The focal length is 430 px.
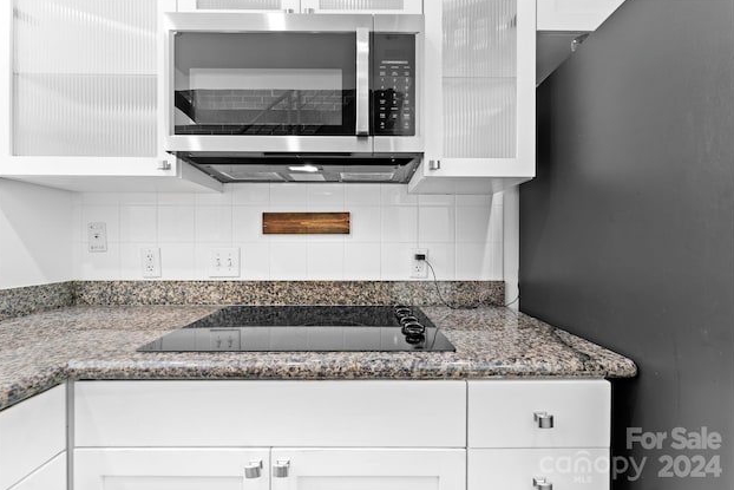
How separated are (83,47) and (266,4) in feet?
1.86

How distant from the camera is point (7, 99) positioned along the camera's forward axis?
1285 millimetres

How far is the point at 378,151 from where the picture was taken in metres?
1.23

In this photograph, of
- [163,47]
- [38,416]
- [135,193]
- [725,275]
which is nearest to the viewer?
[725,275]

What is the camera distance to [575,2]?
131cm

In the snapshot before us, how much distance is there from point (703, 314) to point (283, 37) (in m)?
1.19

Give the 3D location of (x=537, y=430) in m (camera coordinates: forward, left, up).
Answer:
(0.95, -0.38, -0.41)

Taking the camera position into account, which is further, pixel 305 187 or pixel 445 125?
pixel 305 187

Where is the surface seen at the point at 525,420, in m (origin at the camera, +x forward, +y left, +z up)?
(0.95, -0.35, -0.39)

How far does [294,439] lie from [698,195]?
36.5 inches

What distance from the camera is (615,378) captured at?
3.30 feet

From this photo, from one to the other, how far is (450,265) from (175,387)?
42.6 inches

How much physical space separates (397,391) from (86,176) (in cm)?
113

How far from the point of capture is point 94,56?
4.28ft

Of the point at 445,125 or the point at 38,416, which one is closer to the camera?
the point at 38,416

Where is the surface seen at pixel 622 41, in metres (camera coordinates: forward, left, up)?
(0.98, -0.59, 0.47)

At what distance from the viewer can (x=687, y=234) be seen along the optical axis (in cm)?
77

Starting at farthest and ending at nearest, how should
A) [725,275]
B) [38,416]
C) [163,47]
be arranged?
[163,47] > [38,416] > [725,275]

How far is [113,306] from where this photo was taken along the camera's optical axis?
5.42ft

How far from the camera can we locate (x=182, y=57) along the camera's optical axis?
1214mm

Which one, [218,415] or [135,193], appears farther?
[135,193]

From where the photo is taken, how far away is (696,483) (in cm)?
76

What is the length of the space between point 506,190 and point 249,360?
46.6 inches
